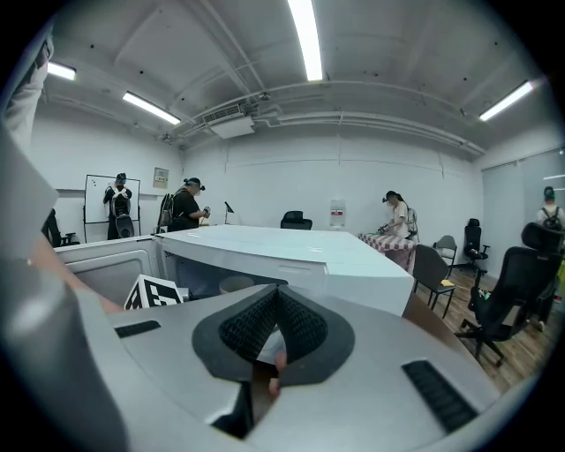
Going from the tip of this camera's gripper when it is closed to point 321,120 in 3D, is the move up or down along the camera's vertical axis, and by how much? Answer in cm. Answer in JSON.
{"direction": "up", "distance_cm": 185.9}

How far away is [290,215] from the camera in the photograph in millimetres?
1877

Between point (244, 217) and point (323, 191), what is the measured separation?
69.48 inches

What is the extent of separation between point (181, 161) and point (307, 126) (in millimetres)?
3744

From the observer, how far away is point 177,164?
10.689 ft

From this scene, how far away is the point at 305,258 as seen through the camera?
0.162 meters

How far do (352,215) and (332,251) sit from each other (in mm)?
2476

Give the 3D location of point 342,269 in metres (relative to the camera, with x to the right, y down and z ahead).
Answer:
(0.066, 0.050, 0.129)

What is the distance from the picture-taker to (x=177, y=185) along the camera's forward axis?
337.6cm

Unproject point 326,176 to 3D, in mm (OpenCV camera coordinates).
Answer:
(896, -885, 2421)

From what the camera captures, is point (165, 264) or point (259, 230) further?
point (259, 230)

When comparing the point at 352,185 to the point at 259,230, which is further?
the point at 352,185

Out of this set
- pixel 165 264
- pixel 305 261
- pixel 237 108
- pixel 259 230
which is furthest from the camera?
pixel 237 108

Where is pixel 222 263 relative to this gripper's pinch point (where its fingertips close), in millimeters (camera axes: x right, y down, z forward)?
(-80, 10, 82)

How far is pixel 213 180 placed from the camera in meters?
3.128

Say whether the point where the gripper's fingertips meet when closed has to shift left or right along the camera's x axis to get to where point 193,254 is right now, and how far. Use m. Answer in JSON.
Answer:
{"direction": "left", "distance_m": 0.141}

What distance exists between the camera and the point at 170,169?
3097 mm

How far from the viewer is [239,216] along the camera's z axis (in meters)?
2.946

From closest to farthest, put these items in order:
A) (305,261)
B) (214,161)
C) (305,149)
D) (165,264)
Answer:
(305,261) < (165,264) < (305,149) < (214,161)

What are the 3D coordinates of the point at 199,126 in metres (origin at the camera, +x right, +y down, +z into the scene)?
(-1.915, -2.269, 2.490)

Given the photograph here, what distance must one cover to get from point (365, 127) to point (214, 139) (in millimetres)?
3666

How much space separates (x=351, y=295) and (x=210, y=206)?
359.4cm

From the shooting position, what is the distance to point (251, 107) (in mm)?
2152

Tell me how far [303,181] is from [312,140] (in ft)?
2.954

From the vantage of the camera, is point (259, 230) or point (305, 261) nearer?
point (305, 261)

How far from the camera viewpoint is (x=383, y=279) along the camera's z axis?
0.350ft

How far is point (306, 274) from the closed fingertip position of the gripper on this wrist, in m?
0.063
